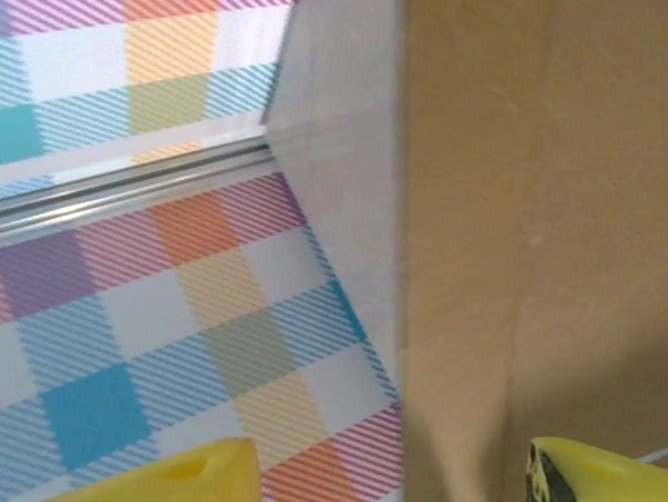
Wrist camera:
Q: Say whether point <610, 394> is located less than 9 in from the camera that shot this. Reply YES or NO.
A: YES
Q: Say which is more distant from the camera: point <13, 465> or point <536, 268>.
A: Point <13, 465>
Q: Would you say point <582, 171> or point <514, 445> is farther from the camera?
A: Point <514, 445>
Q: depth from camera for point <471, 441>
A: 6.0 in
Q: Point <537, 242> — depth?
A: 5.5 in
Q: how far is point <13, 465> from point <471, 441> in real life
A: 23.9 in
